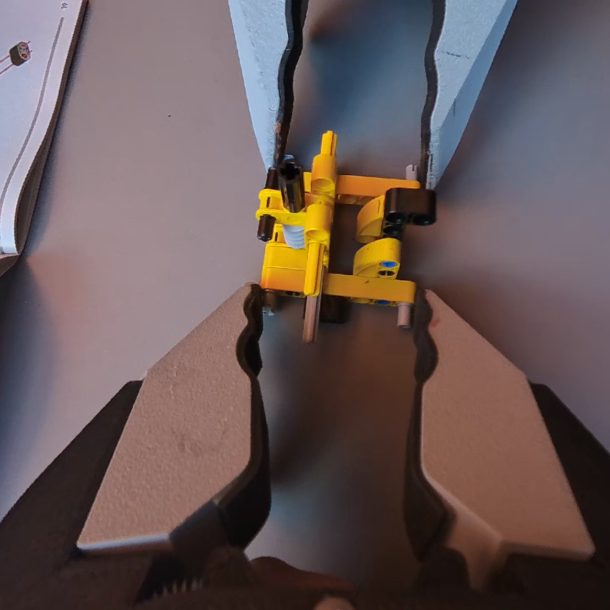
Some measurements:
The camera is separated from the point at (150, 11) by 19.8 centimeters.
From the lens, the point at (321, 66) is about 18.5 centimeters away.
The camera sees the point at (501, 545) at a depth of 5.7 centimeters.
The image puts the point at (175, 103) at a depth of 18.3 centimeters.
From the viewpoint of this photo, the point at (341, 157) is 17.1 centimeters away.
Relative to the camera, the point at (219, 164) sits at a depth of 17.4 centimeters.
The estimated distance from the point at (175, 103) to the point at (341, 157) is 7.2 centimeters.
